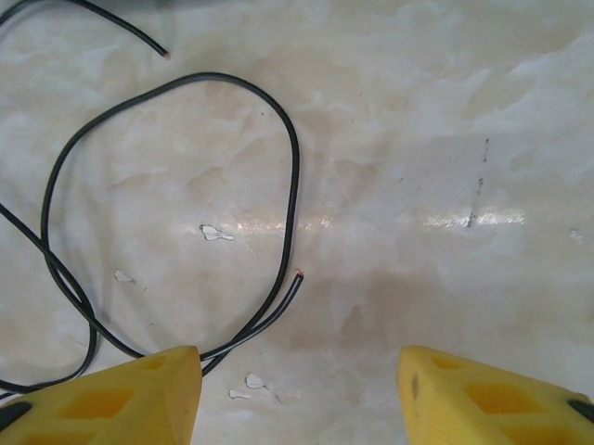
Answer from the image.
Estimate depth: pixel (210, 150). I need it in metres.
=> ~0.169 m
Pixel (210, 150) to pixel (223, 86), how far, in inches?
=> ~1.2 in
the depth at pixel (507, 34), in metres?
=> ~0.147 m
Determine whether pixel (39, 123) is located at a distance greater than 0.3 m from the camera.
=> no
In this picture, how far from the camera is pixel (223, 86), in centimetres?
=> ~16.7 cm
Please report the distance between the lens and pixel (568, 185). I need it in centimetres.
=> ~14.5 cm
